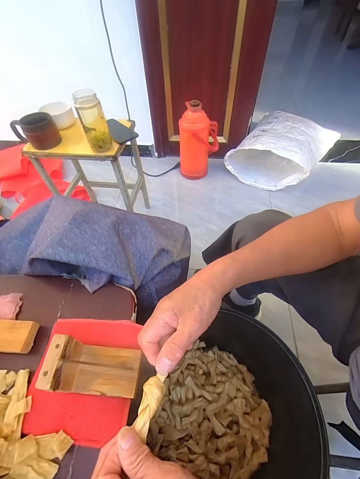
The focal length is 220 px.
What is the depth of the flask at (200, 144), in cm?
116.4
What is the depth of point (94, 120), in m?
0.594
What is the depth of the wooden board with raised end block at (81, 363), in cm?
29.9
